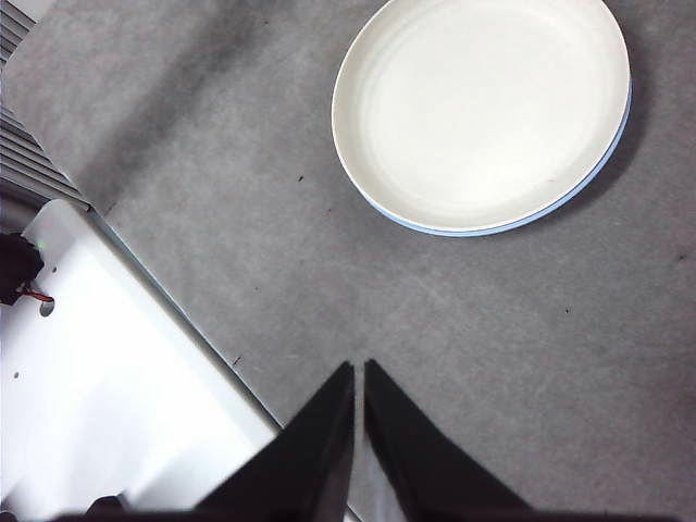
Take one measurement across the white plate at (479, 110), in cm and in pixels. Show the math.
True span: about 20.3 cm
Edges: (331, 118), (628, 118)
Apparent span = 628 - 331 = 297 px
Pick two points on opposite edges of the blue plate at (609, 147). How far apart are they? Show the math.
True span: about 20.2 cm
Edges: (331, 119), (626, 119)
Apparent span = 626 - 331 = 295 px
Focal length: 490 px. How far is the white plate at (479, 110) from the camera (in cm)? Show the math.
Depth = focal length * true span / apparent span = 490 * 20.3 / 297 = 33.5 cm
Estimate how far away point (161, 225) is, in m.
0.45
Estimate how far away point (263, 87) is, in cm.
45.4
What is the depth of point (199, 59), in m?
0.49
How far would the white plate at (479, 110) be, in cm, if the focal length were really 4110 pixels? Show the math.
Depth = focal length * true span / apparent span = 4110 * 20.3 / 297 = 280.9 cm
